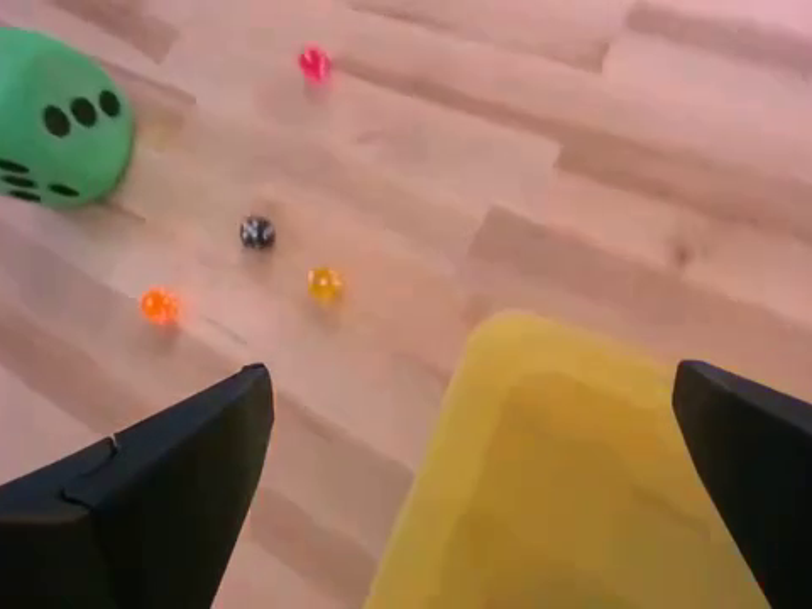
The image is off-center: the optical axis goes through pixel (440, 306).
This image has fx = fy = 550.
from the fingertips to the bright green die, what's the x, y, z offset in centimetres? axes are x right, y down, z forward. (-23.5, -12.2, 18.8)
